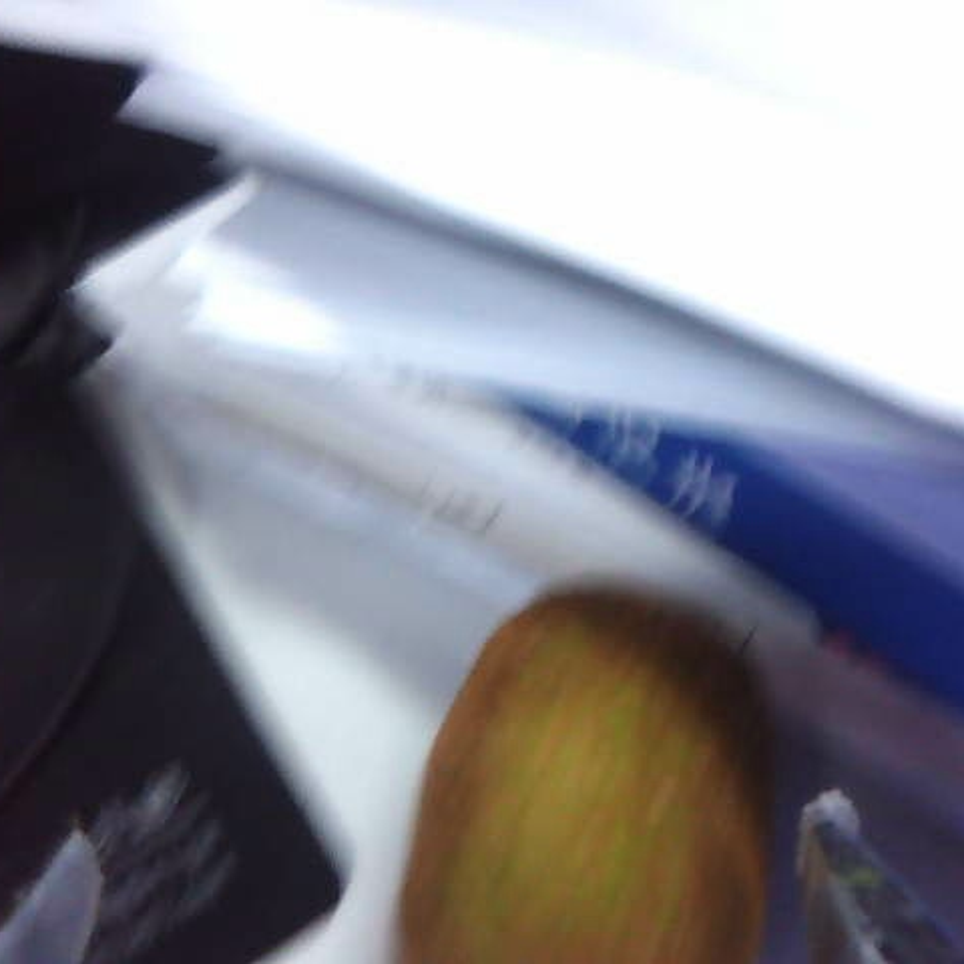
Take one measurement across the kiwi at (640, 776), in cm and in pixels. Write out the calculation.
True span ≈ 5.1 cm
Edge pixels: (426, 776), (770, 776)
Span in the image = 770 − 426 = 344 px
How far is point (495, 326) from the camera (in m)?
0.15
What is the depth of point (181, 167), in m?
0.36
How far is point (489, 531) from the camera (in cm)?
22.4
